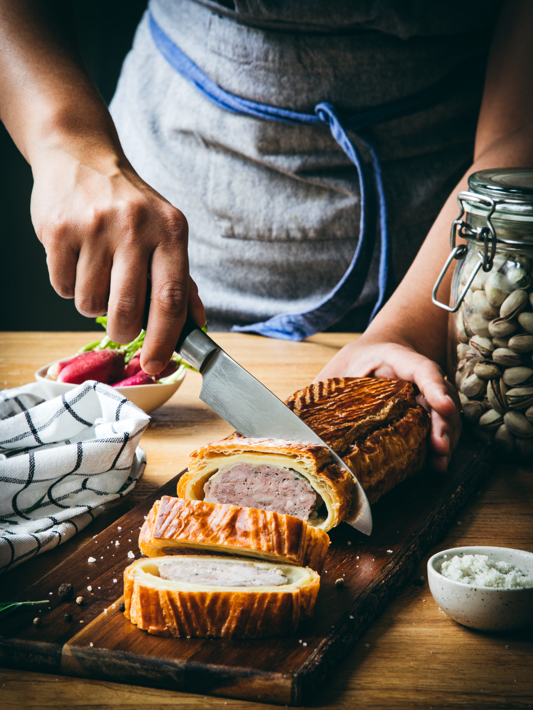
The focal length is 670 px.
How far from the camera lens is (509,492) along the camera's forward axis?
2.07 metres

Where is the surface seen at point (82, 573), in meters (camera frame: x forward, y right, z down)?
(1.60, -0.44, 0.52)

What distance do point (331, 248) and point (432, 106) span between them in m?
0.82

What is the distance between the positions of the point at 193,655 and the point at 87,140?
1448 mm

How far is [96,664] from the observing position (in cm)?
129

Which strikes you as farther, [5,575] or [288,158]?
[288,158]

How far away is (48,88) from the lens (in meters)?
2.12

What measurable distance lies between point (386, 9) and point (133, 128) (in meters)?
1.58

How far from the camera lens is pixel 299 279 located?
352 cm

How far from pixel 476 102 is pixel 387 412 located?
196 cm

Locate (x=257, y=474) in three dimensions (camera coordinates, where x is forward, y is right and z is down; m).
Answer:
(1.83, -0.03, 0.33)

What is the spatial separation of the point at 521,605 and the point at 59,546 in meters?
1.14

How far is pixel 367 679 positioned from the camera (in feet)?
4.15

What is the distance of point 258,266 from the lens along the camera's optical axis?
3.53m

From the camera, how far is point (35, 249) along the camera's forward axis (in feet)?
21.3

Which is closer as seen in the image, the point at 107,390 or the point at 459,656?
the point at 459,656

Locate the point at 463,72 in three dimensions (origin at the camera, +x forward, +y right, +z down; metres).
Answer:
(3.19, 0.94, -1.35)

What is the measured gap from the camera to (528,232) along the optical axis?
2029mm

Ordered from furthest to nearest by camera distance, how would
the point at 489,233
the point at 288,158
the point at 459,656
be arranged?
the point at 288,158 > the point at 489,233 > the point at 459,656

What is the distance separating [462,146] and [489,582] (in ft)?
8.32

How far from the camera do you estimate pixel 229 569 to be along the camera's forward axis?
149 cm

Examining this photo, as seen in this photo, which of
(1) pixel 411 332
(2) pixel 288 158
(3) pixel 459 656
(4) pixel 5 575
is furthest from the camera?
(2) pixel 288 158

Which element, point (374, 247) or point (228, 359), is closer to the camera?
point (228, 359)
